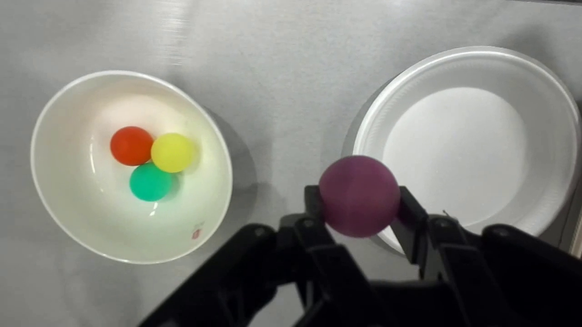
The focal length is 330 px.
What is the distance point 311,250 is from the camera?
10.2cm

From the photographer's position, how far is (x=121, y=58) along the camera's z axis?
33.9 cm

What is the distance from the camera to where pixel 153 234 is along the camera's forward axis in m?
0.35

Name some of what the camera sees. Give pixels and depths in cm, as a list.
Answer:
- yellow ball [173, 152]: 32.2 cm
- white bowl [59, 182]: 31.5 cm
- purple ball [359, 196]: 15.1 cm
- plate [455, 150]: 35.4 cm
- red ball [132, 146]: 32.1 cm
- green ball [151, 182]: 32.7 cm

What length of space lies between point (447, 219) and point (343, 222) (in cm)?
4.5

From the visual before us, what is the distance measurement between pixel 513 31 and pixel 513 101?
67 millimetres

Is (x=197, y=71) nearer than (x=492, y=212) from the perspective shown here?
Yes

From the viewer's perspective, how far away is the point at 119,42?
335mm

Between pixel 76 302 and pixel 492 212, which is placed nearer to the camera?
pixel 492 212

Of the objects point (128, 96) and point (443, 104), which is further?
point (443, 104)

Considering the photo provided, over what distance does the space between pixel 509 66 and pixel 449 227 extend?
268mm

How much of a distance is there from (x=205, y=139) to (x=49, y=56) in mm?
180

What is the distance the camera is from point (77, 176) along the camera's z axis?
33.1 cm

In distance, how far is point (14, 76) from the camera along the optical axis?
1.134 ft

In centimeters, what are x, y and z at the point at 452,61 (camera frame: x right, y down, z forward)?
(15.0, -9.7, 31.3)

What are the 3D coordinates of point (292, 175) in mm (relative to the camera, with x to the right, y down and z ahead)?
(0, 12, 368)

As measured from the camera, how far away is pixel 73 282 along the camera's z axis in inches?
16.27

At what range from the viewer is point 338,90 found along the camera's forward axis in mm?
342
